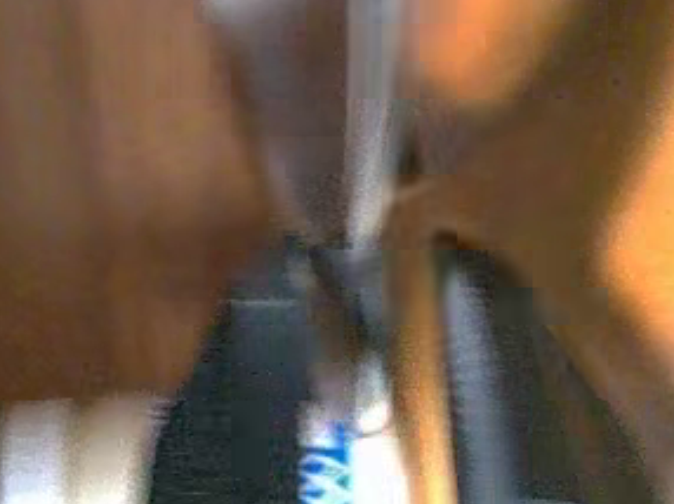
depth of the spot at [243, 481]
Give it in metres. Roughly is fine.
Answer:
around 0.08 metres
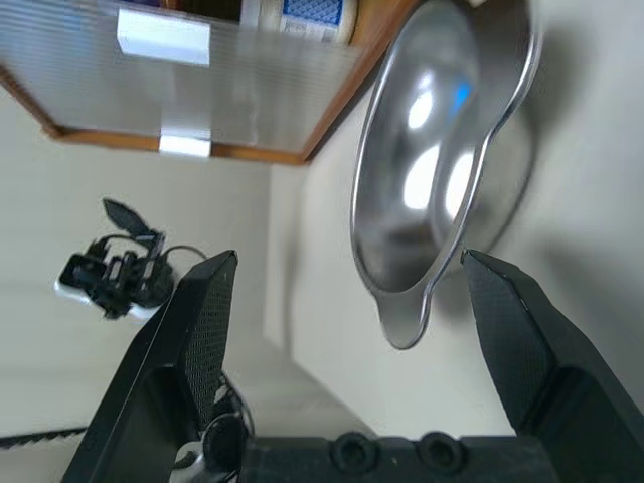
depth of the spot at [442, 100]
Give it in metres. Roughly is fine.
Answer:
around 0.21 metres
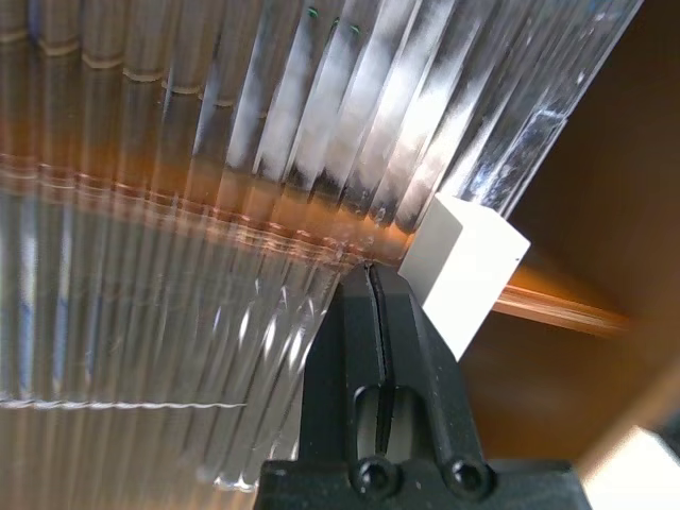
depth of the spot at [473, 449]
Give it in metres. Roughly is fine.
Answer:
around 0.07 metres
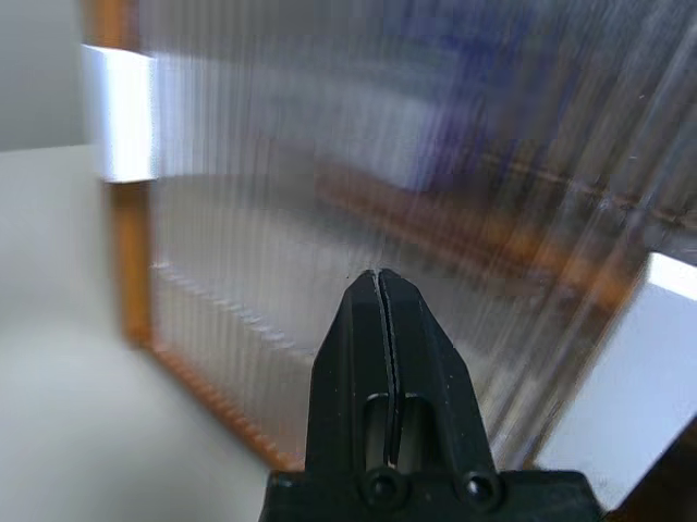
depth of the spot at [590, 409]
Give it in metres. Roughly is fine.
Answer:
around 0.10 metres
